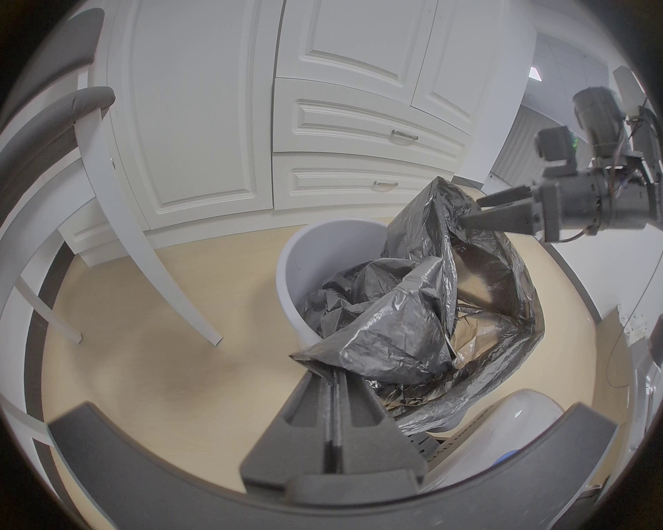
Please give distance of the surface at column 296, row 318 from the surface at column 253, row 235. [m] 0.490 metres
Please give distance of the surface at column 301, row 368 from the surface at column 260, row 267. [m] 0.289 metres
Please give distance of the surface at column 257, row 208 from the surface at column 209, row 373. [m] 0.454 metres
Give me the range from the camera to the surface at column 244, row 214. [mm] 513 millimetres
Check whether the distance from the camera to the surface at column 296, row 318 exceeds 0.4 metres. no
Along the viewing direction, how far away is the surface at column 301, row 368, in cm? 33.1 centimetres
